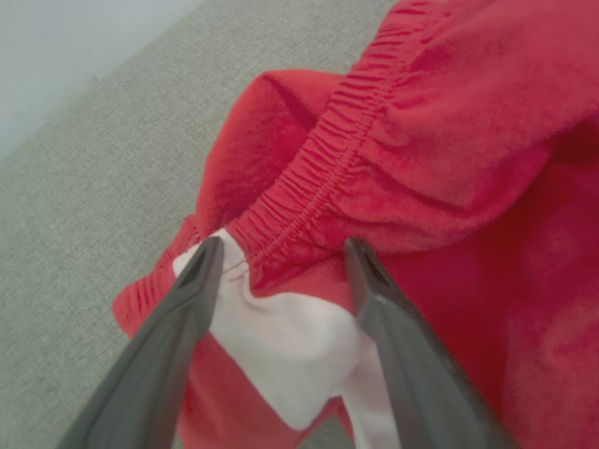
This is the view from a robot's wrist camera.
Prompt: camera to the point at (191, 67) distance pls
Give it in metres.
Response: 0.193 metres.

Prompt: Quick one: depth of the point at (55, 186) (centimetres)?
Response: 15.5 centimetres.

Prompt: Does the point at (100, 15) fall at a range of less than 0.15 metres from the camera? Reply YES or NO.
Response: NO.

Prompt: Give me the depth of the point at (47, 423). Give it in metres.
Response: 0.105 metres.

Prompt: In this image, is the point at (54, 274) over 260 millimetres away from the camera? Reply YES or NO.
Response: NO.

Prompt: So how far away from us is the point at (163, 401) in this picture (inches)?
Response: 2.3 inches.

